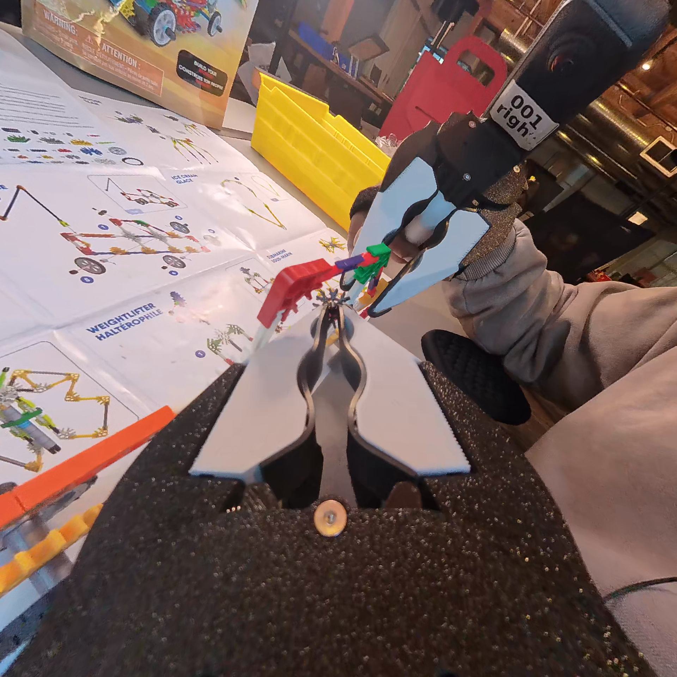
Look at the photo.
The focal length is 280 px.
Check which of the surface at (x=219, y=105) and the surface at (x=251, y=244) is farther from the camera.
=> the surface at (x=219, y=105)
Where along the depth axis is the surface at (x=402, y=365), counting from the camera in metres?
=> about 0.096 meters
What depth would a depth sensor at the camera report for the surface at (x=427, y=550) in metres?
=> about 0.048 meters
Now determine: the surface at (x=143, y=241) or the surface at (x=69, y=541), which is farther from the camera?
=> the surface at (x=143, y=241)
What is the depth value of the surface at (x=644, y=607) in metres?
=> about 0.156 meters
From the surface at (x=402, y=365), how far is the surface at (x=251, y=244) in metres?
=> about 0.282 meters
